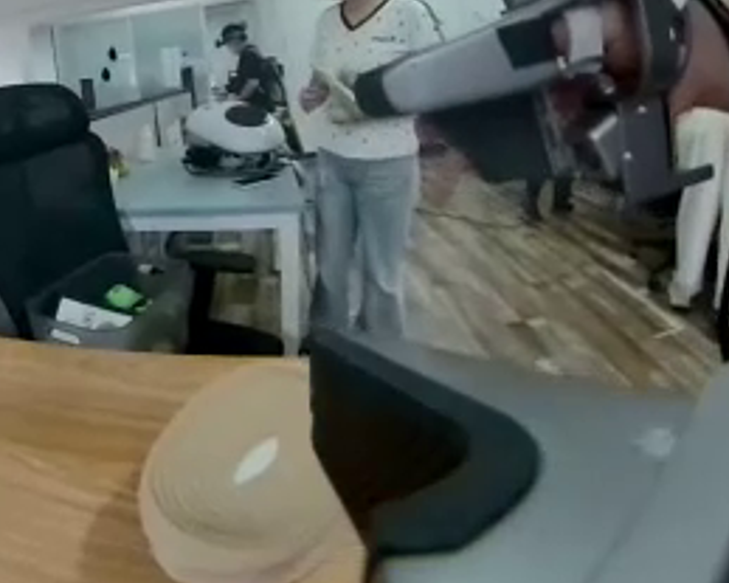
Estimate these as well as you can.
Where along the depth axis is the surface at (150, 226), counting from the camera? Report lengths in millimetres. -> 1154 mm
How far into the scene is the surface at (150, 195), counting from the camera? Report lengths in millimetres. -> 1249 mm
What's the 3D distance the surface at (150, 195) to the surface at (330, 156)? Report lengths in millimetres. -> 608 mm
